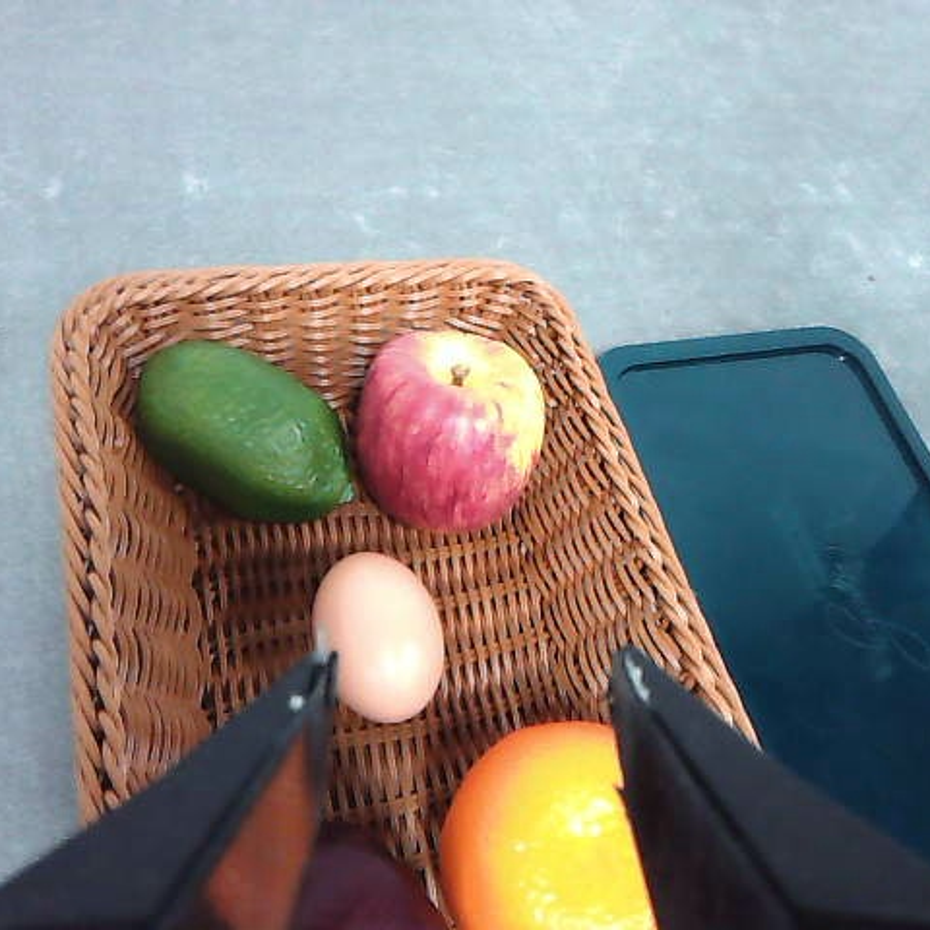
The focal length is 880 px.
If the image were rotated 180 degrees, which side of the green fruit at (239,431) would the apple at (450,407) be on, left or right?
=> left
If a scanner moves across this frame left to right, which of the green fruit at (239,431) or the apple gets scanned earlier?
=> the green fruit
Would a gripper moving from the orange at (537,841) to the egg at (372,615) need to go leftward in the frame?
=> yes
